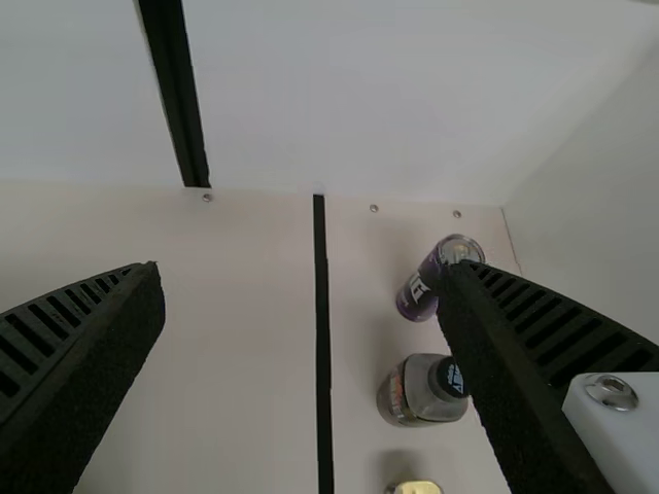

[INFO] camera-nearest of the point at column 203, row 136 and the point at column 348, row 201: the point at column 203, row 136
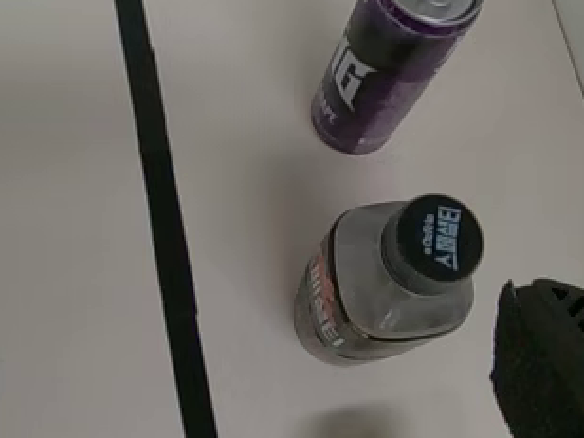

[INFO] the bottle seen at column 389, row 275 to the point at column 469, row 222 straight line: 0.041 m
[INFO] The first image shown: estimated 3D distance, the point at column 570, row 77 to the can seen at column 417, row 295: 0.310 m
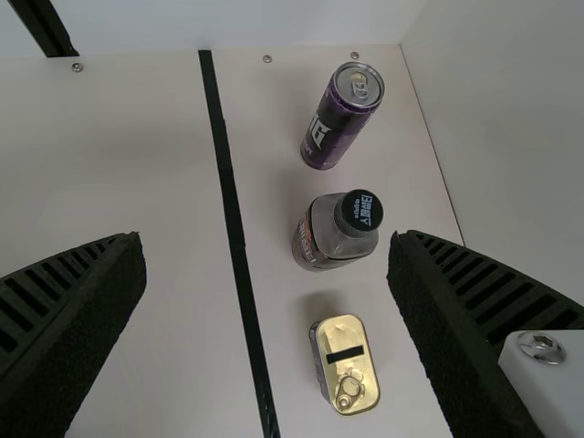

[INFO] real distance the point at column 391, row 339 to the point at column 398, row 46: 0.458 m
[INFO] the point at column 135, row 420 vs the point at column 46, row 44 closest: the point at column 135, row 420
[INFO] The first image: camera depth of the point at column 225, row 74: 0.437 m
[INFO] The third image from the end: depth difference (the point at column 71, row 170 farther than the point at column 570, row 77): 0.103 m
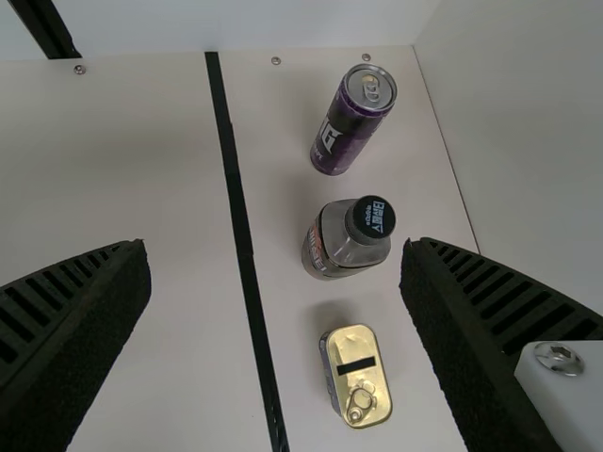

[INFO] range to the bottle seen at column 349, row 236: 0.322 m
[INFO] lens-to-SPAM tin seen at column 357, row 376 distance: 0.383 m
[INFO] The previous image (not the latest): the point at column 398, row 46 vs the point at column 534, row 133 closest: the point at column 534, row 133
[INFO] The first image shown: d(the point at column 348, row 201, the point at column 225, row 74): 0.277 m
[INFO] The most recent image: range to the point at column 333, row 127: 0.399 m
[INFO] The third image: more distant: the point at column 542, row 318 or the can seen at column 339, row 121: the can seen at column 339, row 121
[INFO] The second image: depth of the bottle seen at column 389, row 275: 0.321 m
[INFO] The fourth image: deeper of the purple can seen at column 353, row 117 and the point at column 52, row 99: the point at column 52, row 99
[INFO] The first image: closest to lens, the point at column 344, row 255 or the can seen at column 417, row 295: the can seen at column 417, row 295
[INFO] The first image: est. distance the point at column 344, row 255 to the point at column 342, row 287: 0.051 m
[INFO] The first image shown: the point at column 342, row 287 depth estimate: 0.570 m
